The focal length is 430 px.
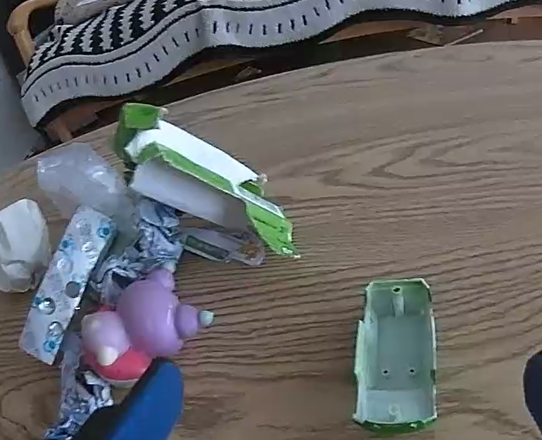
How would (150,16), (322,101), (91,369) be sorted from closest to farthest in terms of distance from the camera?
(91,369) < (322,101) < (150,16)

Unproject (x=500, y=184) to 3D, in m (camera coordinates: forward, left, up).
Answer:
(0.257, -0.150, 0.025)

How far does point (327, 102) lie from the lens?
0.39 m

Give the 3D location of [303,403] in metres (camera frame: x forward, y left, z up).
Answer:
(0.197, -0.014, -0.089)

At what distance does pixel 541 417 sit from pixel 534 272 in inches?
5.76

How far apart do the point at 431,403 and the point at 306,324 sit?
0.09 meters

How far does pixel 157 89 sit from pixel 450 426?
1.06 metres

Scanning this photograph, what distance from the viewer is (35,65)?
3.419ft

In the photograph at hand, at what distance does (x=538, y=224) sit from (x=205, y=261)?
0.22m

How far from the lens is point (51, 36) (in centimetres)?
111.1

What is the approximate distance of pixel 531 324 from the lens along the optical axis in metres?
0.18

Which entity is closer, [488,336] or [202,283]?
[488,336]

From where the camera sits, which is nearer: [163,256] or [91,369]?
[91,369]

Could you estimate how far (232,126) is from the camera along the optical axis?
41.2 centimetres

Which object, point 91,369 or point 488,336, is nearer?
point 488,336

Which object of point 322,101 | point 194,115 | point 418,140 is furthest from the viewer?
point 194,115

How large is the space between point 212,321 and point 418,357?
0.420 feet

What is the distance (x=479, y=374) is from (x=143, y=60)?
104.1cm

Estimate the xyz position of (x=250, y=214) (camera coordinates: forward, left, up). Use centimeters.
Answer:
(24.9, 1.2, 0.3)

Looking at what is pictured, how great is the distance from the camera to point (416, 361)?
169mm

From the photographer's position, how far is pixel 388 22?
0.92 meters

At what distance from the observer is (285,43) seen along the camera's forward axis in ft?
3.16

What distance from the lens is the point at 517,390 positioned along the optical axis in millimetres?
163
